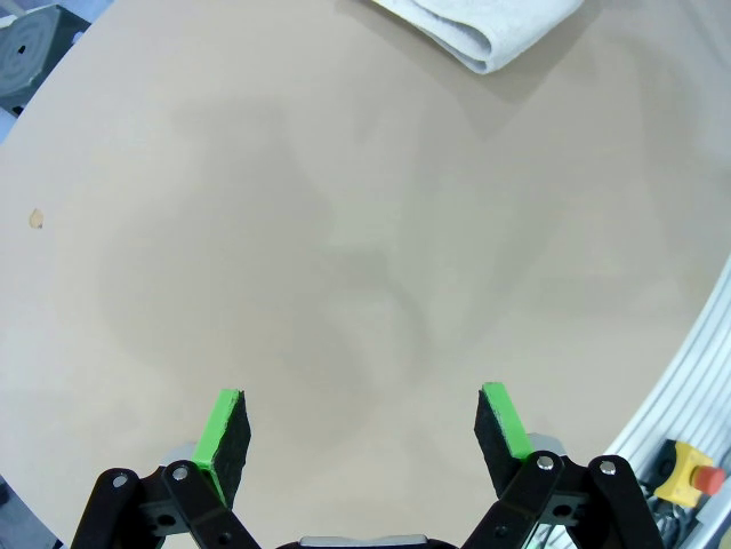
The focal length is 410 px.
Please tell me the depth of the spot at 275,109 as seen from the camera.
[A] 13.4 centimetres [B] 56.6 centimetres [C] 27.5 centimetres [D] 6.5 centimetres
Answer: [C]
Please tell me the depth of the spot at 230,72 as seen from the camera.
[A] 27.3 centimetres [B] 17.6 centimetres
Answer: [A]
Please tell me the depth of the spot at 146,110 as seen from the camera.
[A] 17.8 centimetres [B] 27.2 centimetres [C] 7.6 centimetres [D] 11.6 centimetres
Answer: [B]
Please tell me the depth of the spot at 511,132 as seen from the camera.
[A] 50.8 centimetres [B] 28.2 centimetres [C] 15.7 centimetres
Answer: [B]
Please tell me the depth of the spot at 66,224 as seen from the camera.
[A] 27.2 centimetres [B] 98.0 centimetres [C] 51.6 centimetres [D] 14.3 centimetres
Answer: [A]
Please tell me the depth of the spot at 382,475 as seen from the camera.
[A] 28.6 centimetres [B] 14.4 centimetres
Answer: [A]
